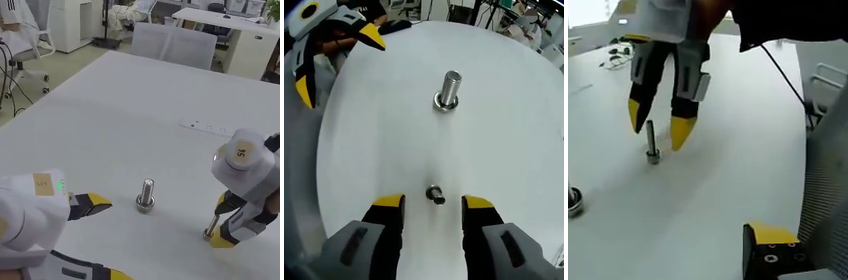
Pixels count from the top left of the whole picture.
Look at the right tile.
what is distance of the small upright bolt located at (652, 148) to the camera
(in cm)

Maybe 29 cm.

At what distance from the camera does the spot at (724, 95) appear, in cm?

Roughly 53 cm from the viewpoint.

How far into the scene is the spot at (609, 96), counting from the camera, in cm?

That's 50 cm.

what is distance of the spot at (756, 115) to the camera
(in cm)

The depth is 44 cm.

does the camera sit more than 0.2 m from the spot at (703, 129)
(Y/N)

Y

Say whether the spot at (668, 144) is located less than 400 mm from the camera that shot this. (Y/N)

Y

